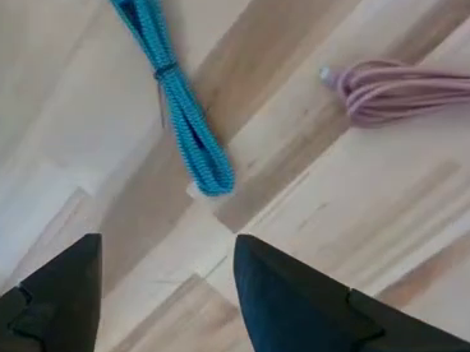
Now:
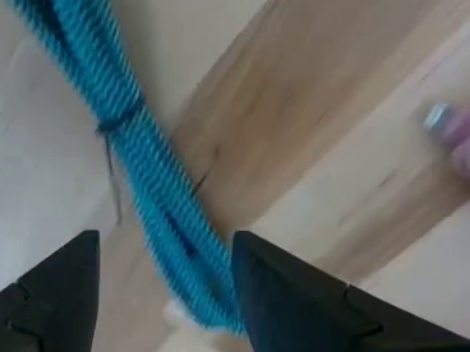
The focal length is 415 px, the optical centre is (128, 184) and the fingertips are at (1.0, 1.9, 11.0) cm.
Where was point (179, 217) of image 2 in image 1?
[196, 127]
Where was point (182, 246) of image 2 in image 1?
[197, 143]
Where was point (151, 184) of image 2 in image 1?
[180, 106]
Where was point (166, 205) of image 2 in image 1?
[188, 119]
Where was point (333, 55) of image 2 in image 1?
[275, 39]
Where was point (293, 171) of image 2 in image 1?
[256, 104]
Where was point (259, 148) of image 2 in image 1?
[238, 90]
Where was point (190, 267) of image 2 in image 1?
[202, 157]
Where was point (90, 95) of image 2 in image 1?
[151, 54]
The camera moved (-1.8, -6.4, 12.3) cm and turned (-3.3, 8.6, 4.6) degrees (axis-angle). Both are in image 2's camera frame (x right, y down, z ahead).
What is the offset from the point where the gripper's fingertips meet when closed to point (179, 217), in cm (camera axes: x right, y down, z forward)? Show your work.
Same point in image 1: (196, 127)
Lens distortion: small
Without the rotation = (196, 127) rotated by (3.3, -8.6, -4.6) degrees = (128, 100)
Shift in y = 100 - 217 = -117 px
Pixels from centre = 100 - 184 = -84 px
Depth = (focal length * move down - pixels from centre * move ahead) / shift = (415 * (-6.4) - (-84) * 12.3) / (-117) = (-2656 - (-1033.2)) / (-117) = -1622.8 / (-117) = 13.9 cm
Right of the camera = (x - centre x) * depth / focal length = (179 - 128) * 13.9 / 415 = 1.7 cm
Down from the camera = (y - centre y) * depth / focal length = (217 - 184) * 13.9 / 415 = 1.1 cm
Offset = (right, down, depth) - fingertips = (1.7, 1.1, 13.9) - (1.0, 1.9, 11.0) = (0.7, -0.8, 2.9) cm
Between the fingers? no
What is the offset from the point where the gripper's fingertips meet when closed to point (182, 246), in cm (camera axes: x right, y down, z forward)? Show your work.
Same point in image 1: (197, 143)
Lens distortion: small
Without the rotation = (197, 143) rotated by (3.3, -8.6, -4.6) degrees = (130, 116)
Shift in y = 116 - 246 = -130 px
Pixels from centre = 116 - 184 = -68 px
Depth = (focal length * move down - pixels from centre * move ahead) / shift = (415 * (-6.4) - (-68) * 12.3) / (-130) = (-2656 - (-836.4)) / (-130) = -1819.6 / (-130) = 14.0 cm
Right of the camera = (x - centre x) * depth / focal length = (182 - 128) * 14.0 / 415 = 1.8 cm
Down from the camera = (y - centre y) * depth / focal length = (246 - 184) * 14.0 / 415 = 2.1 cm
Offset = (right, down, depth) - fingertips = (1.8, 2.1, 14.0) - (1.0, 1.9, 11.0) = (0.8, 0.2, 3.0) cm
Between the fingers? no
